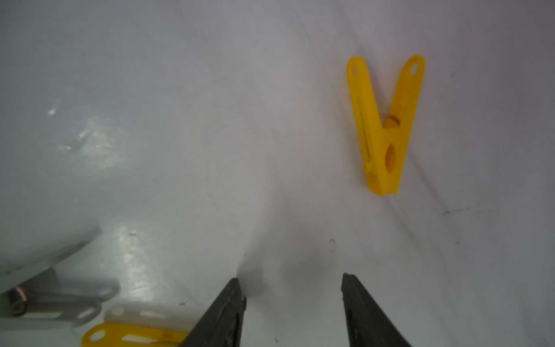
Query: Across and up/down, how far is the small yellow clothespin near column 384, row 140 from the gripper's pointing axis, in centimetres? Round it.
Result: 4 centimetres to the right, 6 centimetres up
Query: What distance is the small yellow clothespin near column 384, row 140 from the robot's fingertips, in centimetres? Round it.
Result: 8 centimetres
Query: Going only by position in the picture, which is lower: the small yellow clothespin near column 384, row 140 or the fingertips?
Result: the fingertips
